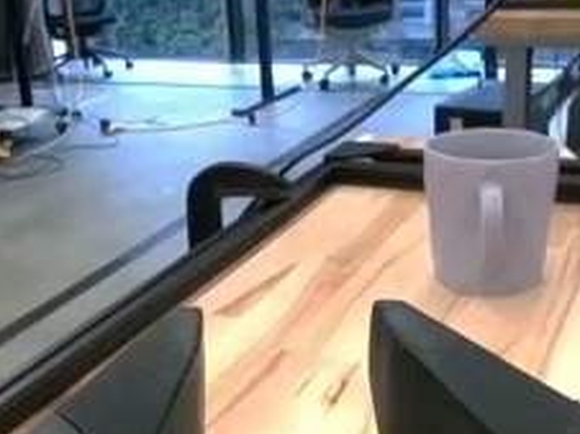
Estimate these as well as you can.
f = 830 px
The mug at [491, 165] measures 8 cm across.
The depth at the mug at [491, 165] is 55 cm.
